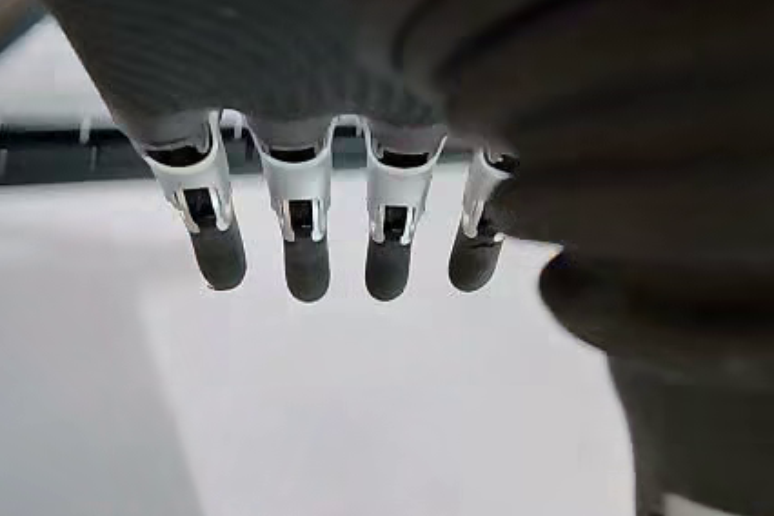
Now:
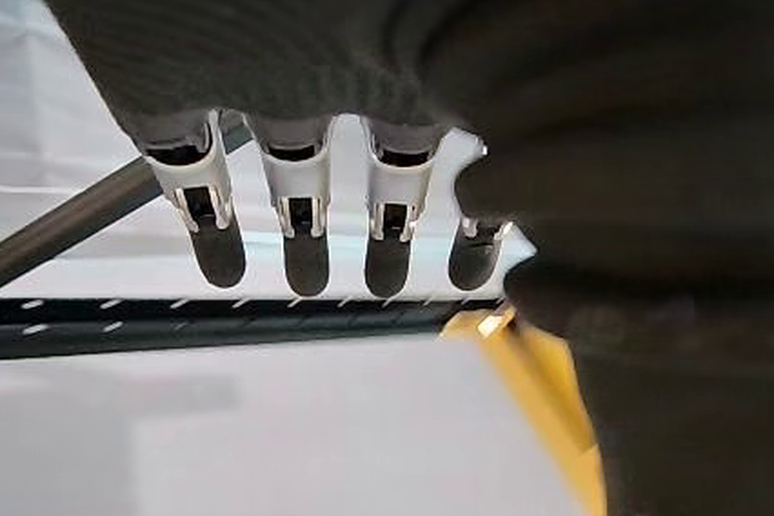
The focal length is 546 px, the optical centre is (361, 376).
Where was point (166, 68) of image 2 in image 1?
on the gripper
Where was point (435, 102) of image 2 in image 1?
on the gripper
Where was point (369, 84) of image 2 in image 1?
on the gripper
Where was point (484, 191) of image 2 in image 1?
on the gripper
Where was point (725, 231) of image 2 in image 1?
on the gripper
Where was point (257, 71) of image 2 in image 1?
on the gripper
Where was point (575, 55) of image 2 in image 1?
on the gripper
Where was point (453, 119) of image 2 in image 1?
on the gripper
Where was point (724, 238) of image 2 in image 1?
on the gripper
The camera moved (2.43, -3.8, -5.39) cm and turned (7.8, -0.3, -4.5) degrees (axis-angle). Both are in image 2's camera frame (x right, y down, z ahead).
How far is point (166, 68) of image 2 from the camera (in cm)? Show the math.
Match in image 1: it moves with the camera, so can't triangulate
Depth by eye ≈ 7.3 cm
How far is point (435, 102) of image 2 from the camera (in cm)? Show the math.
Match in image 1: it moves with the camera, so can't triangulate
Depth by eye ≈ 6.5 cm
